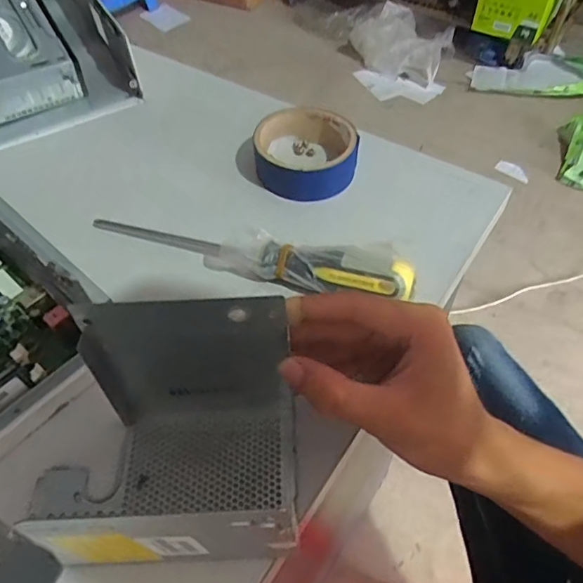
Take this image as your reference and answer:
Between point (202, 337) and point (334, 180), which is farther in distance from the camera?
point (334, 180)

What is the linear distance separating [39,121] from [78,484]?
0.391 metres

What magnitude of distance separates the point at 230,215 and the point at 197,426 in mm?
236

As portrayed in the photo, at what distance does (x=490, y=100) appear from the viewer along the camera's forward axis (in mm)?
1849

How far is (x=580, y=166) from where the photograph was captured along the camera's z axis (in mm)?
1576

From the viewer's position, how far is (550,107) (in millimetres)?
1848

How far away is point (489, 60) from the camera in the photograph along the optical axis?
2.011 meters

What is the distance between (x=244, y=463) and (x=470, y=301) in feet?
3.700

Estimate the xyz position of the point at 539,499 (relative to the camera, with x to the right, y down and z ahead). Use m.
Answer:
(0.132, 0.111, 0.268)

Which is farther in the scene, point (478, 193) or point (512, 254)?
point (512, 254)

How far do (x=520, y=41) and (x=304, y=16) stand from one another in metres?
0.897

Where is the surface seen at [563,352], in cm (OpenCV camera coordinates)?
(64.6, 14.6, 119.2)

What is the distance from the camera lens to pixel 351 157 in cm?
41.7

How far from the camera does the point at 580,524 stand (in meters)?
0.277

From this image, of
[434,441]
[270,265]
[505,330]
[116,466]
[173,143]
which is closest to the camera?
[434,441]

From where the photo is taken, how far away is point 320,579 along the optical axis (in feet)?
2.965

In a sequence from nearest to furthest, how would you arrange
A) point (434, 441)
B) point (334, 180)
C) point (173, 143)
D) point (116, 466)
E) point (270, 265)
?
point (434, 441) < point (116, 466) < point (270, 265) < point (334, 180) < point (173, 143)

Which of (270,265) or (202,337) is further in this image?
(270,265)

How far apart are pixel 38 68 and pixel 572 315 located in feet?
4.113

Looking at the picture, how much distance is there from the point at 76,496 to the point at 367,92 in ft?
6.196

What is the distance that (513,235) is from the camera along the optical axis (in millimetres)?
1366

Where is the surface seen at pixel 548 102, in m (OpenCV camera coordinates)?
(0.949, -0.698, 1.852)

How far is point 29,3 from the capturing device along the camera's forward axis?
1.732 feet
